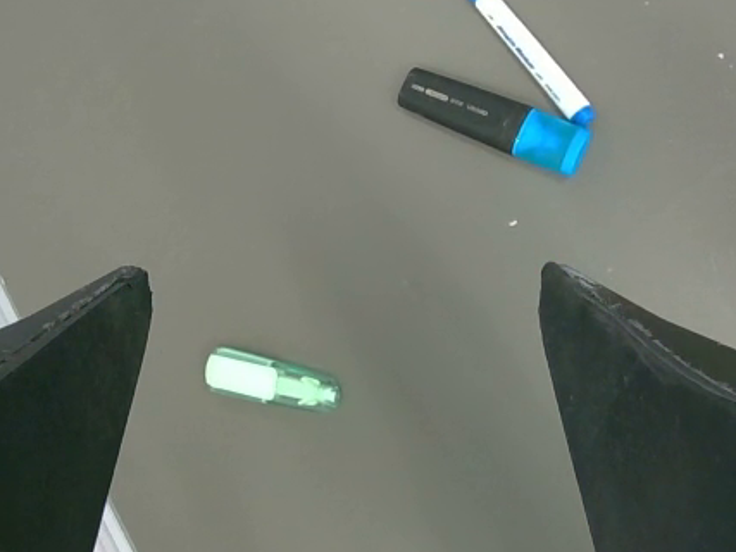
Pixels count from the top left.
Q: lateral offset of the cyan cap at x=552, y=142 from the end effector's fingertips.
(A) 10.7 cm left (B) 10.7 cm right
B
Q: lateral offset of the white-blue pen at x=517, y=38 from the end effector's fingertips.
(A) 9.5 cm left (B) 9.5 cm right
B
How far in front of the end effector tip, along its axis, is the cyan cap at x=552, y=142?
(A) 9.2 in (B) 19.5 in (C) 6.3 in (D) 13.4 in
C
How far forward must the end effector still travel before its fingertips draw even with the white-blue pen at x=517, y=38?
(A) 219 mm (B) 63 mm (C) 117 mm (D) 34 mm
A
